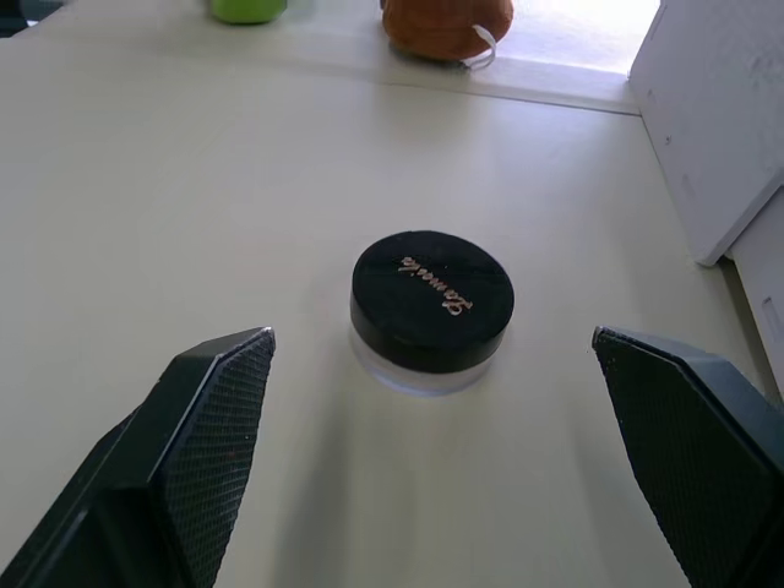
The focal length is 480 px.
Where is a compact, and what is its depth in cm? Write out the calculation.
Pixel: (431, 297)
Opposite edges: (416, 392), (442, 234)
Size in pixels = √((442 - 416)² + (392 - 234)²) = 160 px
Physical size ≈ 5.5 cm
Depth = focal length · physical size / size in pixels = 480 · 5.5 / 160 = 16.5 cm
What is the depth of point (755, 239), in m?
0.192
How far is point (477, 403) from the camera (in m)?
0.153
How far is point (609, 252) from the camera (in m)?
0.210
